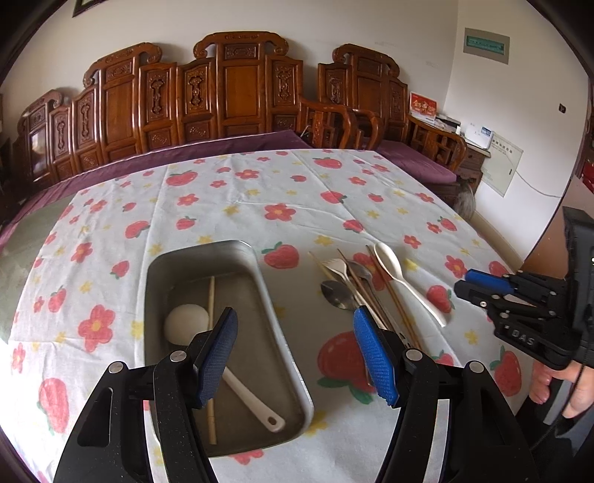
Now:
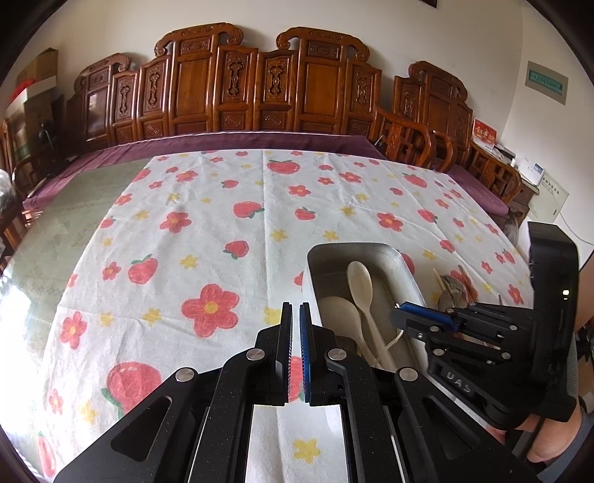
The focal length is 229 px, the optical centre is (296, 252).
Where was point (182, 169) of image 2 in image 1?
[96, 199]
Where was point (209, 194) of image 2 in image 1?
[111, 220]
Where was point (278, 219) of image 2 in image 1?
[159, 233]
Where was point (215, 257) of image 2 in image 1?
[103, 280]
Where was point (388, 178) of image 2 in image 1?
[293, 166]
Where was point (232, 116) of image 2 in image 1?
[158, 135]
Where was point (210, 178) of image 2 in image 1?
[115, 204]
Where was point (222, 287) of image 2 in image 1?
[104, 306]
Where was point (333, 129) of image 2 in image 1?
[258, 129]
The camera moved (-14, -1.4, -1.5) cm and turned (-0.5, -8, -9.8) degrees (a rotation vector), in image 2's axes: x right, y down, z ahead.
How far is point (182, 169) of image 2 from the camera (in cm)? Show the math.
Match in image 1: (96, 199)
Lens distortion: too large to triangulate
Estimated depth: about 48.1 cm
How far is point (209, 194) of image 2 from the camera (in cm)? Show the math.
Match in image 1: (111, 220)
Lens distortion: too large to triangulate
Estimated depth: about 40.8 cm
